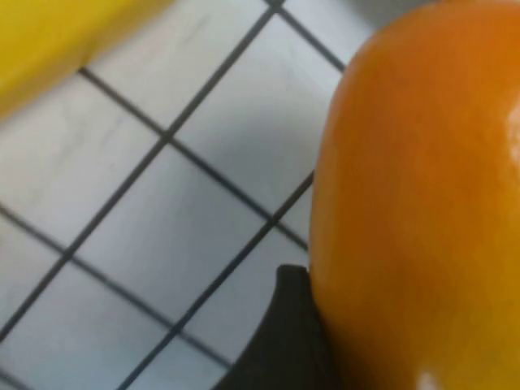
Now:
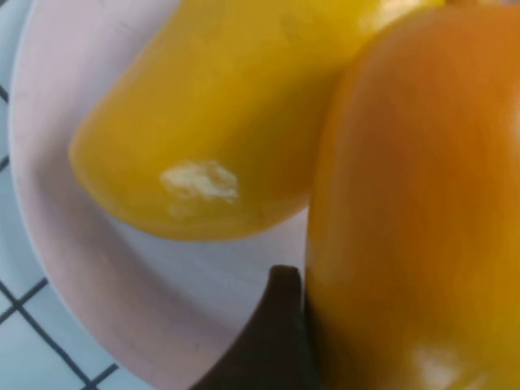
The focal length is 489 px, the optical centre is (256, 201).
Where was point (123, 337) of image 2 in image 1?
out of view
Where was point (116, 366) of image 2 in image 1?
out of view
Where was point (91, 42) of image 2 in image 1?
out of view
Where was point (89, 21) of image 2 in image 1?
out of view
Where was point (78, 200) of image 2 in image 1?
out of view
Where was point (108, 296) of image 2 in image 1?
out of view
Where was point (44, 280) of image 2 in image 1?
out of view
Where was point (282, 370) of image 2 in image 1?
on the gripper
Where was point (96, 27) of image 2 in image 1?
out of view
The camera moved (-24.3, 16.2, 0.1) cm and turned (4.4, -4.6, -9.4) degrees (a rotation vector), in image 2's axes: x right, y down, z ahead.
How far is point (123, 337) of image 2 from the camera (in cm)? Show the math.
Match in image 1: out of view, so can't triangulate
Depth ≈ 16.6 cm
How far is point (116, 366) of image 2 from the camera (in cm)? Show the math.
Match in image 1: out of view, so can't triangulate
Depth ≈ 18.8 cm
